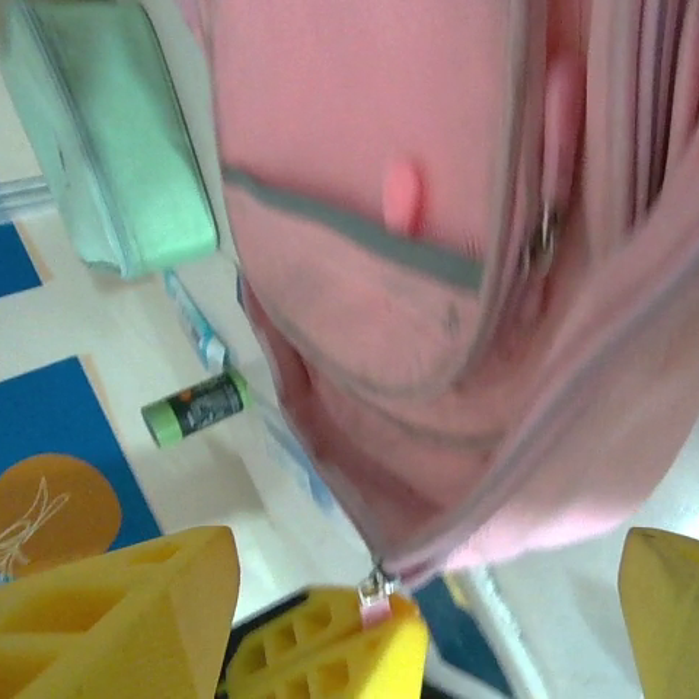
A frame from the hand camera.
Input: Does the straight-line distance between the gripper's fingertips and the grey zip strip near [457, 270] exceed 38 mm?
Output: yep
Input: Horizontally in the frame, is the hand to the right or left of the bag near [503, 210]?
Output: left
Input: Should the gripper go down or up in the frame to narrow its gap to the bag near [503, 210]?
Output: up
